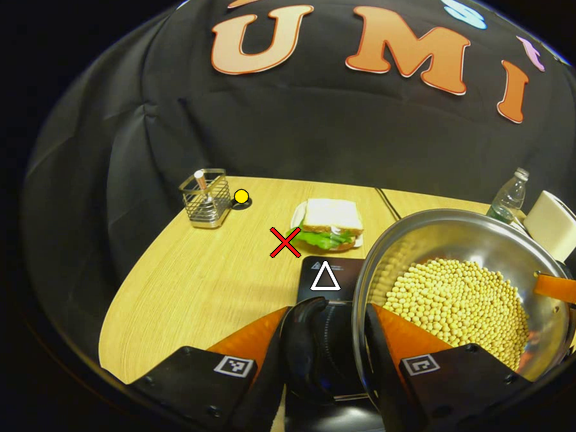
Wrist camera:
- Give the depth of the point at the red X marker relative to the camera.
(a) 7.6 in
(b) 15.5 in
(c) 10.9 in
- b
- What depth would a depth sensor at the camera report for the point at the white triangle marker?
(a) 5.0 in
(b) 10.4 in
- b
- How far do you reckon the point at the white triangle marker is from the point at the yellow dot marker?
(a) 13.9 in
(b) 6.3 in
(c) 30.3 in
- a
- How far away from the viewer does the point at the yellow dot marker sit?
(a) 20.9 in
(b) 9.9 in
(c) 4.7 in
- a
